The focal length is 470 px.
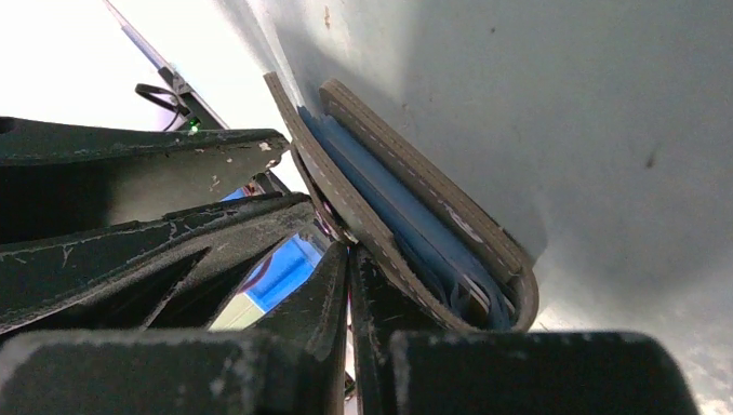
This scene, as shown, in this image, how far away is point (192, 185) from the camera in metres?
0.146

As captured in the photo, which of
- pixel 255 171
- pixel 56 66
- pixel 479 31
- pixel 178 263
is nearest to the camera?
pixel 479 31

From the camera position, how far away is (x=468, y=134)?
72 millimetres

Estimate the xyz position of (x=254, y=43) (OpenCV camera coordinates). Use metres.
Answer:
(-0.034, -0.050, 0.140)

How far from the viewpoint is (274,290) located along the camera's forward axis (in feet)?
2.407

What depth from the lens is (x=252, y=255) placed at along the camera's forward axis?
0.144 m

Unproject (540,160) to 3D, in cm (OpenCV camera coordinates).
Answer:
(2.3, -0.6, 6.1)

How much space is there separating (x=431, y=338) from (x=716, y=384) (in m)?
0.054

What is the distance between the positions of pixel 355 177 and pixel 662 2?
0.252 feet

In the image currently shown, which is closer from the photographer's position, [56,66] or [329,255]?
[329,255]

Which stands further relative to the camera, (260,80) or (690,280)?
(260,80)

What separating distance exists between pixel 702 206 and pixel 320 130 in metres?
0.082

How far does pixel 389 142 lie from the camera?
0.316 feet

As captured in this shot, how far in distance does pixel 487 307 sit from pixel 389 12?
0.054 m

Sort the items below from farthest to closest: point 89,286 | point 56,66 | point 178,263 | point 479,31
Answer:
point 56,66
point 178,263
point 89,286
point 479,31

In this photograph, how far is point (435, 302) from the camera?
0.293 feet

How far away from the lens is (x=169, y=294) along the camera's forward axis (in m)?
0.128

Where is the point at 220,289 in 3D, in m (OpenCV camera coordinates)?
(-0.046, 0.026, 0.145)

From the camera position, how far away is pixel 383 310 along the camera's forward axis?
0.294 ft

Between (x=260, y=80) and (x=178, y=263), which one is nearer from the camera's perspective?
(x=178, y=263)

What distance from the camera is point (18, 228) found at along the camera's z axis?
0.125 metres
